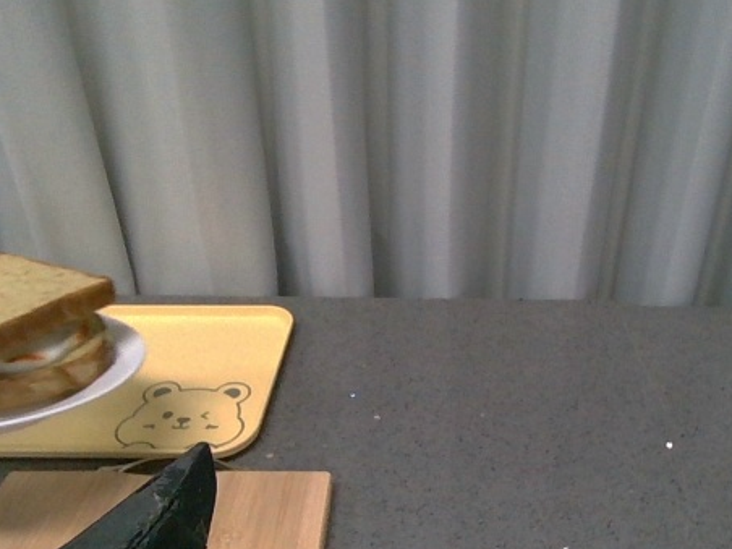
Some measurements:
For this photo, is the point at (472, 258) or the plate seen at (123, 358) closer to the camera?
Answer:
The plate seen at (123, 358).
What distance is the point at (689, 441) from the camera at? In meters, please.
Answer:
About 0.498 meters.
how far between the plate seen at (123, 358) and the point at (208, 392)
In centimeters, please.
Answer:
About 15.5 centimeters.
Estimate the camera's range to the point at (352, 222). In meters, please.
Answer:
About 0.714 meters.
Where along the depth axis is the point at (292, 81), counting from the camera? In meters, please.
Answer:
About 0.653 meters.
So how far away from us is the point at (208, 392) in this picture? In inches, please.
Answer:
About 23.2 inches.
